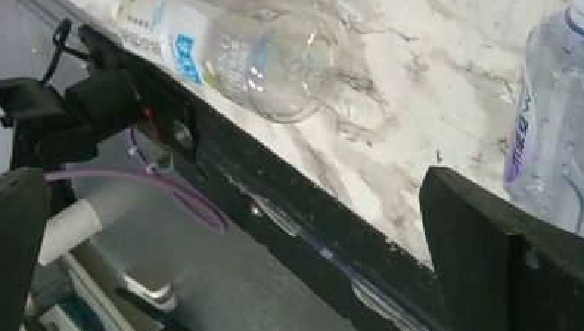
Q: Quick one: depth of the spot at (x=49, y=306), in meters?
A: 2.519 m
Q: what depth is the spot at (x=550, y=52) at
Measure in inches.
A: 8.9 in
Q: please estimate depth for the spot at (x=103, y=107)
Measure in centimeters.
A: 58.6 cm
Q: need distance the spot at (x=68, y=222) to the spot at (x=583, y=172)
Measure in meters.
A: 0.912 m
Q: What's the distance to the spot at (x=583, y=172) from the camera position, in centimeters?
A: 23.7 cm
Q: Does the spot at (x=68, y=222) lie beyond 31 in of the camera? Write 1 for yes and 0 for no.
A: 1
